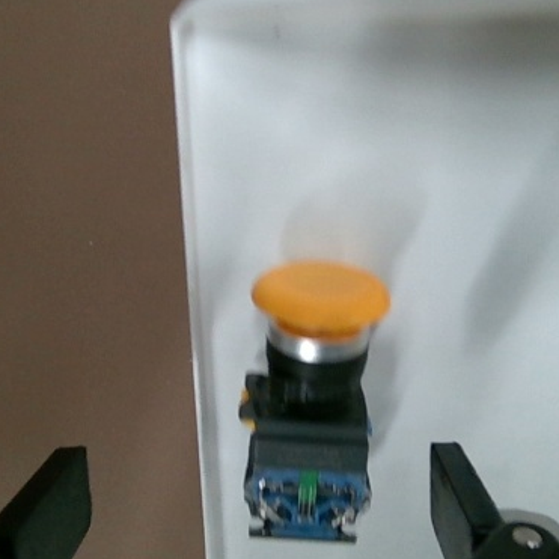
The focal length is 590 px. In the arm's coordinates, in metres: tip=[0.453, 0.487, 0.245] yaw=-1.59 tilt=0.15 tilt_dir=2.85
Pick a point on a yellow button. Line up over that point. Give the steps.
Yellow button: pixel (314, 378)
Where the gripper would land: (262, 444)
Gap right in the image ≈ 0.016 m
Gap up in the image ≈ 0.020 m
Image right, in the arm's axes = (cos(yaw), sin(yaw)) = (cos(-1.59), sin(-1.59)) = (-0.019, -1.000)
Image up, in the arm's axes = (-sin(yaw), cos(yaw)) = (1.000, -0.019)
Move = gap right * image right + gap up * image up = 0.016 * (-0.019, -1.000) + 0.020 * (1.000, -0.019) = (0.020, -0.016) m
Goal = tip + move = (0.453, 0.487) + (0.020, -0.016) = (0.473, 0.471) m
Distance to move = sqrt(0.020^2 + (-0.016)^2) = 0.026 m
Lined up before moving (within 0.02 m)? 0.026 >= 0.02, so no
